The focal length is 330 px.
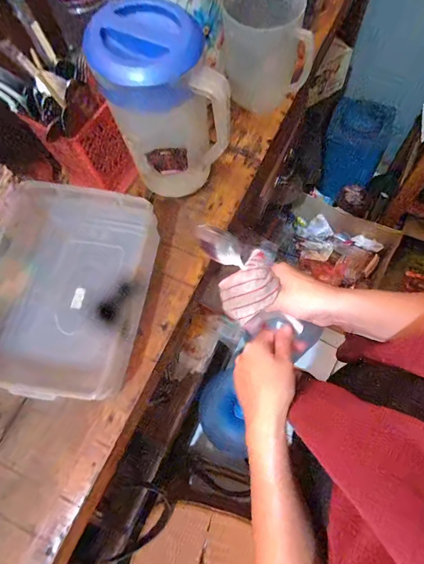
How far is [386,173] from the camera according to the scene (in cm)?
141.4

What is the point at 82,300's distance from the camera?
1.651ft

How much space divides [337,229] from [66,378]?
1.119m

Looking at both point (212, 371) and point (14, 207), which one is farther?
point (212, 371)

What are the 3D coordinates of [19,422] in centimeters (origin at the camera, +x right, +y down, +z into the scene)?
(-25.7, 19.1, 46.1)

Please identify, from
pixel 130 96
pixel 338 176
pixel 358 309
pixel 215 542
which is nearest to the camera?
pixel 358 309

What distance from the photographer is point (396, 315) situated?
32.6 cm

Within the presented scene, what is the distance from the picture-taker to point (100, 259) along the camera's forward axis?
528mm

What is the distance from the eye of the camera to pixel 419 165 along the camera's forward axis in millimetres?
983

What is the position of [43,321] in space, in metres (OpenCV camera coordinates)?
(-0.235, 0.058, 0.488)

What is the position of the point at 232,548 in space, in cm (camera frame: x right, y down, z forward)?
(4.4, 56.8, 67.1)

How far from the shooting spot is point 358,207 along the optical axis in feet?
4.872

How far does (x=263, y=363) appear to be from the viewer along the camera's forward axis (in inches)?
13.58

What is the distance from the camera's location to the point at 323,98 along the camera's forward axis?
121.3 centimetres

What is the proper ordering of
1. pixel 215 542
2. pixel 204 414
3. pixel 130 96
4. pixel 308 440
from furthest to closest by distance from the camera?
pixel 204 414 → pixel 215 542 → pixel 130 96 → pixel 308 440

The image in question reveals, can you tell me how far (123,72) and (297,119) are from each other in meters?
1.096

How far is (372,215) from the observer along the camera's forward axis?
1480 mm

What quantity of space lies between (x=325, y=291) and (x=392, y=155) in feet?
4.346

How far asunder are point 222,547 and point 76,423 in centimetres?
48.5

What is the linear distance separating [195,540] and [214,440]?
9.11 inches

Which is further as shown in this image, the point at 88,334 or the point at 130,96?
the point at 88,334

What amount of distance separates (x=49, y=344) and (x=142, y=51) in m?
0.379
